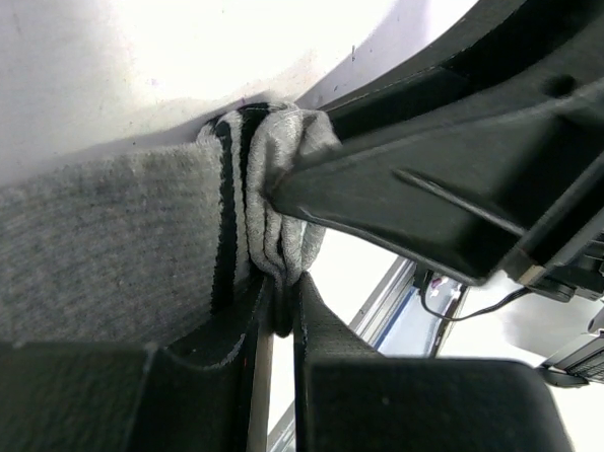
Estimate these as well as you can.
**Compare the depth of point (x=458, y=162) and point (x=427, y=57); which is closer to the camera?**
point (x=458, y=162)

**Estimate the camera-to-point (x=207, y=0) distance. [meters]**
0.093 m

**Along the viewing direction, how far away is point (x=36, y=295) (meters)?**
0.086 m

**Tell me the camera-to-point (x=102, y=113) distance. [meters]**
0.081 m

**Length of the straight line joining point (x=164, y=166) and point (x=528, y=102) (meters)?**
0.094 m

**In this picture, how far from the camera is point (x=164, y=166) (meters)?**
0.101 m

